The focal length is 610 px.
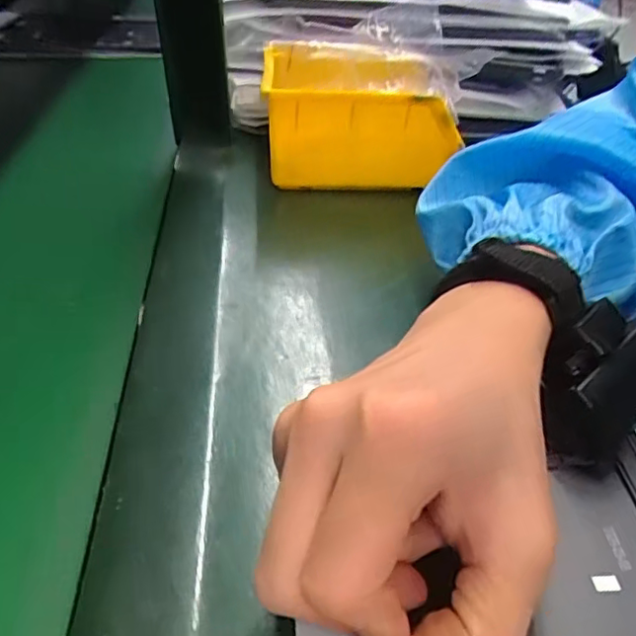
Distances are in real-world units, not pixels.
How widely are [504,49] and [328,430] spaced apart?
16.56 inches

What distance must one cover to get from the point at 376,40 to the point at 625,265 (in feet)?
0.780

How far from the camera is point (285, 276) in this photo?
353 millimetres

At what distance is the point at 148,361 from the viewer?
28.3 cm

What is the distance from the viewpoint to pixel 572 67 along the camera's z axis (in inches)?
19.28

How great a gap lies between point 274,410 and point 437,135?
0.237 metres

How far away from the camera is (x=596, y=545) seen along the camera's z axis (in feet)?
0.729

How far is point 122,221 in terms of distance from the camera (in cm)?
57.7

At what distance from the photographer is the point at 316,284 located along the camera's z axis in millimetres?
350

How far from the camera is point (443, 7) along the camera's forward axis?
45.9 cm

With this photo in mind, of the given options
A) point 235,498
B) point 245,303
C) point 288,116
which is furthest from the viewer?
point 288,116

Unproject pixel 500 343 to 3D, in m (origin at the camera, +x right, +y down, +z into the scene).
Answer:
(0.066, 0.009, 0.220)

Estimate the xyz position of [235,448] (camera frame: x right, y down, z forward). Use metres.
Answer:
(-0.034, 0.054, 0.251)

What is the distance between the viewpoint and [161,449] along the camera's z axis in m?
0.248

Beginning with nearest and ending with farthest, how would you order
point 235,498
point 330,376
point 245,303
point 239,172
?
point 235,498 → point 330,376 → point 245,303 → point 239,172

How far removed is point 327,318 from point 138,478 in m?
0.131

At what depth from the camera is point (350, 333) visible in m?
0.316

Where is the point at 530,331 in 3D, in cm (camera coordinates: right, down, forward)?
(8.1, 0.5, 23.0)

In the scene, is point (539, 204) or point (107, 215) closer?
point (539, 204)

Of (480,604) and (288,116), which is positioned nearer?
(480,604)

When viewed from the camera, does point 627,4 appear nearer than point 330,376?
No

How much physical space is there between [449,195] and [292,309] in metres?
0.106

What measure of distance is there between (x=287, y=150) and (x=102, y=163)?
221 mm
